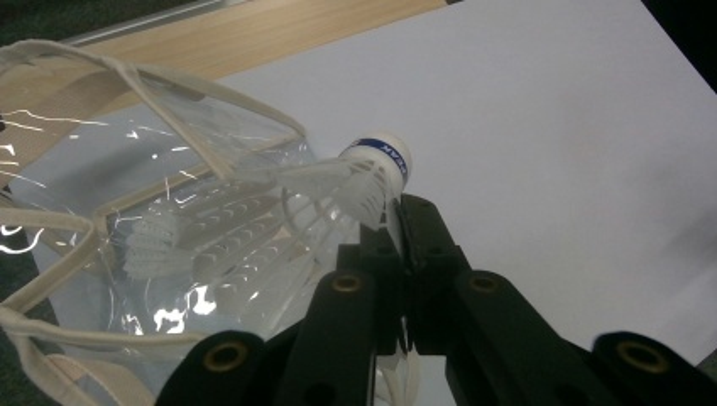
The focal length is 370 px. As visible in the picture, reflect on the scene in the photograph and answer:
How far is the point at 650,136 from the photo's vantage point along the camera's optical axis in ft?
1.52

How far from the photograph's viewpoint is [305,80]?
40.5 cm

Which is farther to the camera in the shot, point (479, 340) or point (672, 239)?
point (672, 239)

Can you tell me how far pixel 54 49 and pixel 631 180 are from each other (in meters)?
0.56

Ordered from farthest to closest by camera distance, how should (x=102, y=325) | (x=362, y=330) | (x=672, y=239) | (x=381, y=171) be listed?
1. (x=672, y=239)
2. (x=102, y=325)
3. (x=381, y=171)
4. (x=362, y=330)

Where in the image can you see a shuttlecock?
(339, 190)

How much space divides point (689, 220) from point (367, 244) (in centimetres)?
52.5

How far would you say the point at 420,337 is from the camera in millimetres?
82

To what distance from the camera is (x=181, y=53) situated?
403mm

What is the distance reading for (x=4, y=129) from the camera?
24.1cm

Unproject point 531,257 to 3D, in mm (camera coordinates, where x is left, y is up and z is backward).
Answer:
(-185, -59, -392)

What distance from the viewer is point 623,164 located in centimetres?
44.6

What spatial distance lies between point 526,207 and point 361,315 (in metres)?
0.39

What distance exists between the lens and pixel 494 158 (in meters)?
0.42

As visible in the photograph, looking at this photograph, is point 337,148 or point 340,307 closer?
point 340,307

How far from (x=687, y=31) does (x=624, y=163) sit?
0.858 feet

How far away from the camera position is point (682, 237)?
1.409 feet

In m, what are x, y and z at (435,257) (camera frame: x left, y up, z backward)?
(-0.017, -0.012, -0.081)
